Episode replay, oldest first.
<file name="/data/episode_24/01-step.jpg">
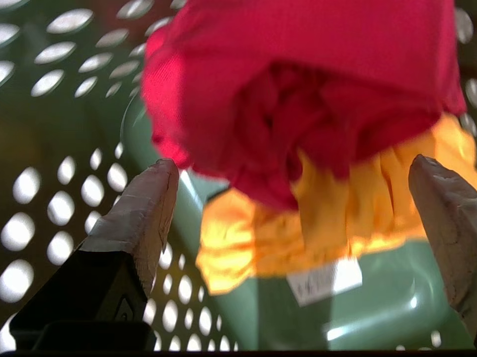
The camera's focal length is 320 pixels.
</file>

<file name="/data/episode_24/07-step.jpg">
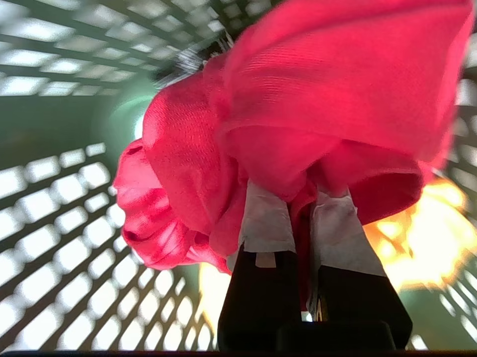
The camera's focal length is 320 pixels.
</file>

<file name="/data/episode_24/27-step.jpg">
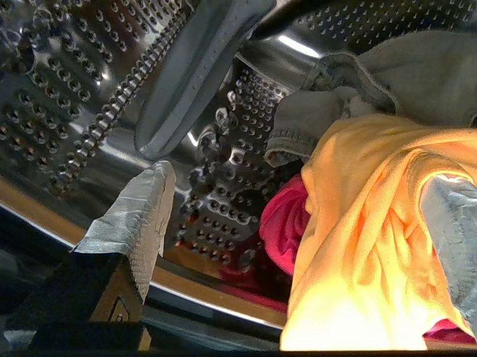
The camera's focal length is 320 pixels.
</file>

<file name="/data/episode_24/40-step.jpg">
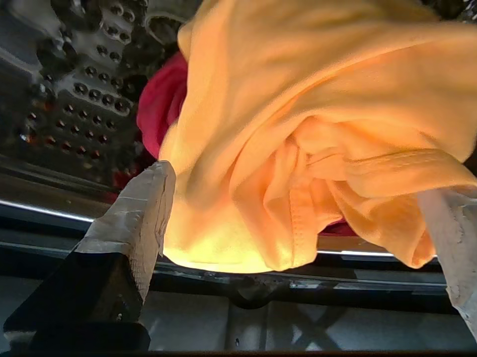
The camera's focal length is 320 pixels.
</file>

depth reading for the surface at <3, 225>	0.167 metres.
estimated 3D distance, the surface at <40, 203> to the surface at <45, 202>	0.002 metres.
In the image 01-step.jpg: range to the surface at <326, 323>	0.333 metres.
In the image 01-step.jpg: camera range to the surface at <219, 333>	0.329 metres.
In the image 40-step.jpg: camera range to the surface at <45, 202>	0.175 metres.
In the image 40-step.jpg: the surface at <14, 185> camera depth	0.171 metres.
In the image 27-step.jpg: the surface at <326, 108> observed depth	0.364 metres.
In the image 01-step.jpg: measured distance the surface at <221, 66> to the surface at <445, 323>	0.326 metres.
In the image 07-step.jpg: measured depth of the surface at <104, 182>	0.295 metres.
